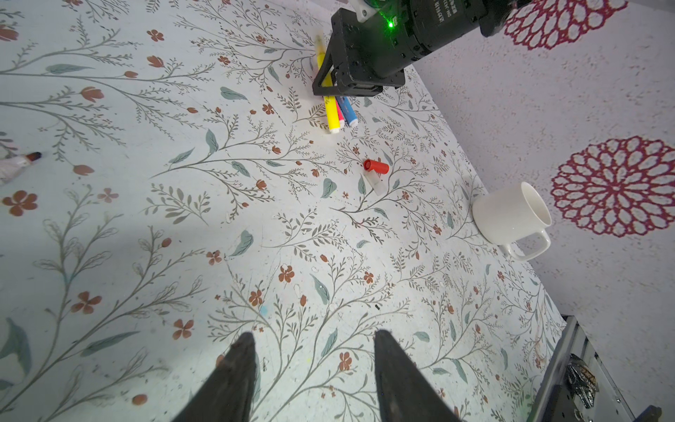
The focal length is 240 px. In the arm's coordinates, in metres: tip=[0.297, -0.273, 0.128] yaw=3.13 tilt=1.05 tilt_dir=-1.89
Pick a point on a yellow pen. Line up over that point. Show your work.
Yellow pen: pixel (331, 107)
Where the gripper would land: (241, 347)
Offset right in the image ~ 0.081 m
Offset up in the image ~ 0.285 m
Image right, in the arm's axes = (cos(yaw), sin(yaw)) = (cos(3.13), sin(3.13)) = (-1.000, 0.012)
Image up, in the arm's axes = (-sin(yaw), cos(yaw)) = (-0.012, -1.000)
Move = offset right * image right + offset up * image up = 0.081 * (-1.000, 0.012) + 0.285 * (-0.012, -1.000) = (-0.084, -0.284) m
Goal = tip + move = (0.297, -0.273) + (-0.084, -0.284) = (0.213, -0.557) m
Length of the move = sqrt((-0.084)**2 + (-0.284)**2) = 0.296 m
Lined up already (within 0.02 m)? 0.296 >= 0.02, so no
